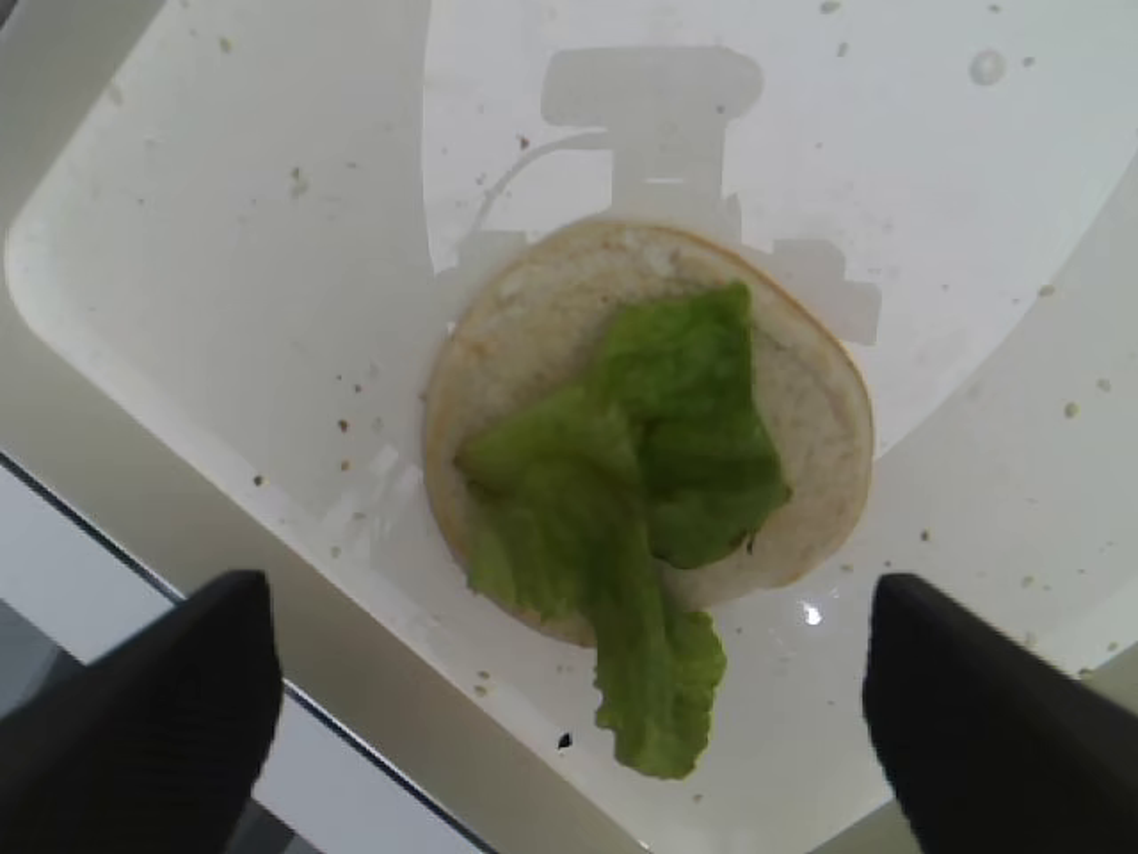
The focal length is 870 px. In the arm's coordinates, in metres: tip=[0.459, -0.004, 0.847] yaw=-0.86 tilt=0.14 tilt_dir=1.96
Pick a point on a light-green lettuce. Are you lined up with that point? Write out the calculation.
Light-green lettuce: at (621, 463)
Where the gripper would land: (600, 511)
Error right in the picture: about 0.004 m
Error up in the picture: about 0.009 m
Picture right, in the arm's axes = (cos(yaw), sin(yaw)) = (cos(-0.86), sin(-0.86)) = (0.652, -0.758)
Picture up, in the arm's axes = (-sin(yaw), cos(yaw)) = (0.758, 0.652)
Move = error right * picture right + error up * picture up = 0.004 * (0.652, -0.758) + 0.009 * (0.758, 0.652) = (0.009, 0.003) m
Goal = tip + move = (0.459, -0.004) + (0.009, 0.003) = (0.468, -0.001) m
Distance to move = sqrt(0.009^2 + 0.003^2) = 0.009 m
Lined up (within 0.02 m)? 0.009 < 0.02, so yes
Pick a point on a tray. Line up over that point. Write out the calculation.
Tray: at (251, 232)
Where the gripper would land: (600, 511)
Error right in the picture: about -0.076 m
Error up in the picture: about 0.043 m
Picture right, in the arm's axes = (cos(yaw), sin(yaw)) = (cos(-0.86), sin(-0.86)) = (0.652, -0.758)
Picture up, in the arm's axes = (-sin(yaw), cos(yaw)) = (0.758, 0.652)
Move = error right * picture right + error up * picture up = -0.076 * (0.652, -0.758) + 0.043 * (0.758, 0.652) = (-0.017, 0.086) m
Goal = tip + move = (0.459, -0.004) + (-0.017, 0.086) = (0.442, 0.082) m
Distance to move = sqrt((-0.017)^2 + 0.086^2) = 0.088 m
Lined up before the move (within 0.02 m)? 0.088 >= 0.02, so no
